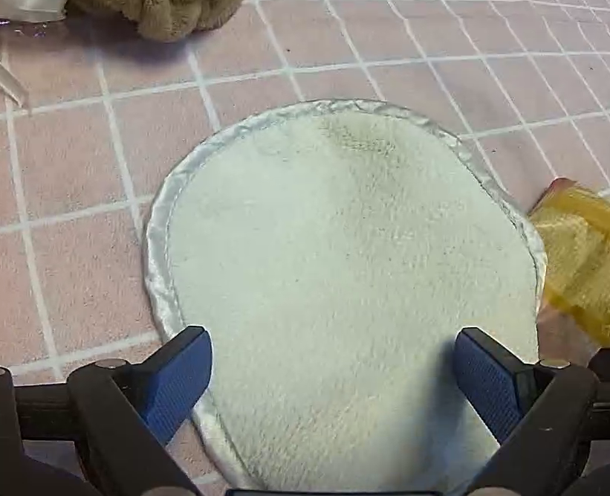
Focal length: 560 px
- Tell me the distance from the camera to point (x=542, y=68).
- 290 mm.
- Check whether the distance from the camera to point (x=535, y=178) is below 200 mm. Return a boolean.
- False
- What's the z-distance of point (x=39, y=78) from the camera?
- 191 mm.
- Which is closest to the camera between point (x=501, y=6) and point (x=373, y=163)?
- Point (x=373, y=163).
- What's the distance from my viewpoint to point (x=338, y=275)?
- 177 mm.
